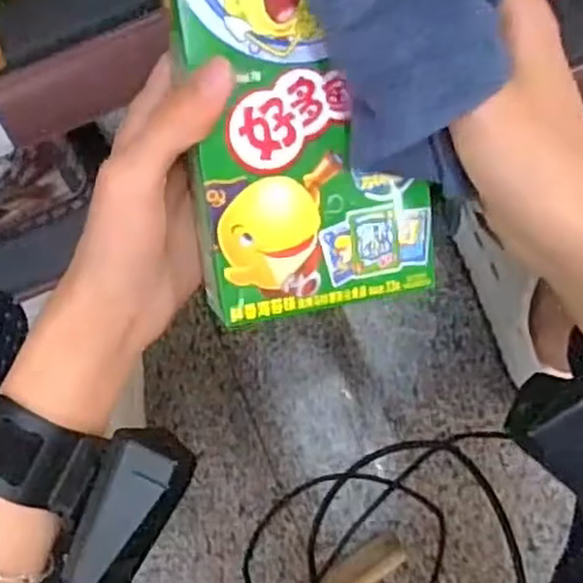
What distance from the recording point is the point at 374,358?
78.8cm

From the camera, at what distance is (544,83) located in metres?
0.27

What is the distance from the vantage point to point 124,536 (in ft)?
0.94

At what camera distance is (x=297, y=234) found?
29.5cm

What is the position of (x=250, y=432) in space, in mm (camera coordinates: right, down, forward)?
(-46, 149, 778)

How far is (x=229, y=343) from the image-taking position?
79.0 cm

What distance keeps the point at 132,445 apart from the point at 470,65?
18.3 centimetres

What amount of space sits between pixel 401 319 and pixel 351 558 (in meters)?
0.24

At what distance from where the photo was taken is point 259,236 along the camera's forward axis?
0.951ft

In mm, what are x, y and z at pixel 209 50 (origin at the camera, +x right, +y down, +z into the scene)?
(-31, -86, 273)

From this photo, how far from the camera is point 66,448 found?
29.6 centimetres

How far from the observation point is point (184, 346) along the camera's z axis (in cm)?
79.0

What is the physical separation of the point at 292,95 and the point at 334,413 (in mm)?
541

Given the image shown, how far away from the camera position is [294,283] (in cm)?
29.9

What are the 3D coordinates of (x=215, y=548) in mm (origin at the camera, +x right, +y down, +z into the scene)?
(-81, 268, 761)

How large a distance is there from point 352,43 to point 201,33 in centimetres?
5.5
